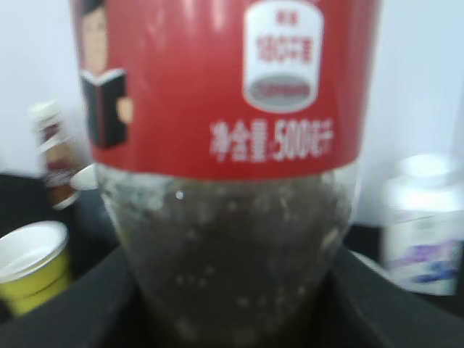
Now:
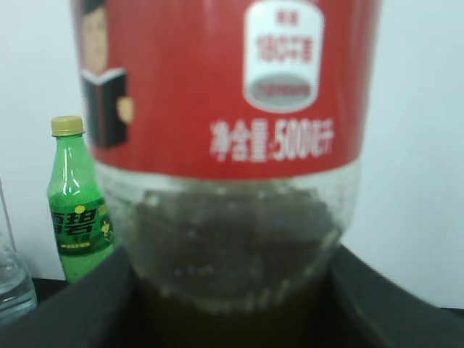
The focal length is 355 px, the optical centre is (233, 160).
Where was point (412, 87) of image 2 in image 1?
out of view
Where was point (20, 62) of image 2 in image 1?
out of view
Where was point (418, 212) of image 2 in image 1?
out of view
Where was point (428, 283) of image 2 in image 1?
out of view
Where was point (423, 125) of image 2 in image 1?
out of view
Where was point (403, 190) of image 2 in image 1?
out of view
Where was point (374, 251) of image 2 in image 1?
out of view
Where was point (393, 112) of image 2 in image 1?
out of view
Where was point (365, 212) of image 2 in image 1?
out of view
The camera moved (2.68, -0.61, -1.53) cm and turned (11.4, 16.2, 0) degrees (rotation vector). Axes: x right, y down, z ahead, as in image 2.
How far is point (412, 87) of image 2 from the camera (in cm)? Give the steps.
In image 1: out of view, so can't triangulate
Estimated depth ≈ 41.1 cm
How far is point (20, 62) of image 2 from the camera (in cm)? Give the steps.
In image 1: out of view, so can't triangulate
Estimated depth ≈ 46.4 cm
